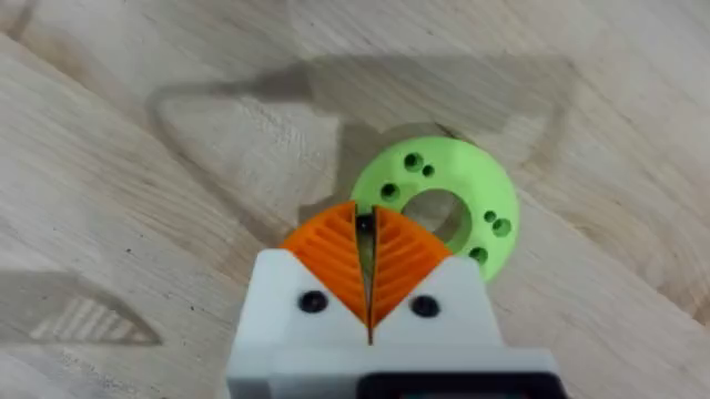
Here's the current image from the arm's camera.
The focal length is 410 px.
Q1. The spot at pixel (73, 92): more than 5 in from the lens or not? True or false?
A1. True.

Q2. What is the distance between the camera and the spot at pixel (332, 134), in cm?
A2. ~21.6 cm.

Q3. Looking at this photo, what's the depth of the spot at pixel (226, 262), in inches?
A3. ~8.9 in.

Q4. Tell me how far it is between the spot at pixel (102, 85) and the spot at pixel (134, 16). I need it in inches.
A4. ~1.5 in.

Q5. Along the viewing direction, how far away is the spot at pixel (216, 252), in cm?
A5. ~22.5 cm.

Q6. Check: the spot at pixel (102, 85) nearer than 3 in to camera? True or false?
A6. False.

